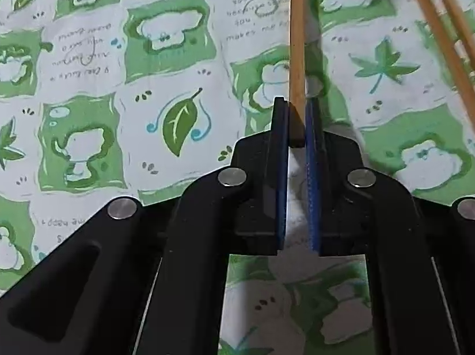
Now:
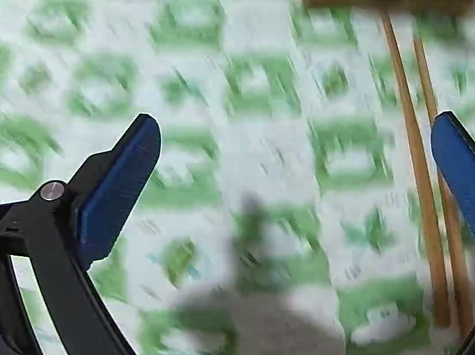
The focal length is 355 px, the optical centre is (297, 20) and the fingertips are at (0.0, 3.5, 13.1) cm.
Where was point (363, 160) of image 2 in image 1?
out of view
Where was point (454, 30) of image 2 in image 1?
out of view
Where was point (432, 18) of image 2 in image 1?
out of view
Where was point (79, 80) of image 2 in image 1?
out of view
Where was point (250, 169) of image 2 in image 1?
[244, 17]
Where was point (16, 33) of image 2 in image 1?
out of view
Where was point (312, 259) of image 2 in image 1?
[325, 98]
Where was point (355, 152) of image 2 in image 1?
out of view
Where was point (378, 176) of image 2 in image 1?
[379, 8]
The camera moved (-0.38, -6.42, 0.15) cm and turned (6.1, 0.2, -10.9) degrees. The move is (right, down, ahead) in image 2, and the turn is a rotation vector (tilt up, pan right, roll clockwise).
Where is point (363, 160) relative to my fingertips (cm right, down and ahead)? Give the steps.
Match in image 1: out of view, so can't triangulate
Depth by eye: about 18.2 cm
Right of the camera: about 3.7 cm
Down from the camera: about 7.7 cm
Offset = (right, down, depth) - fingertips = (3.7, 7.7, 18.2) - (0.0, 3.5, 13.1) = (3.7, 4.2, 5.1) cm
Between the fingers? no
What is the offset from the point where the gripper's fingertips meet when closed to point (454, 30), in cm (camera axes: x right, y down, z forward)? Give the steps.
Match in image 1: out of view, so can't triangulate
Depth by eye: about 26.7 cm
Right of the camera: about 12.7 cm
Down from the camera: about 0.8 cm
Offset = (right, down, depth) - fingertips = (12.7, 0.8, 26.7) - (0.0, 3.5, 13.1) = (12.7, -2.7, 13.6) cm
Between the fingers? no
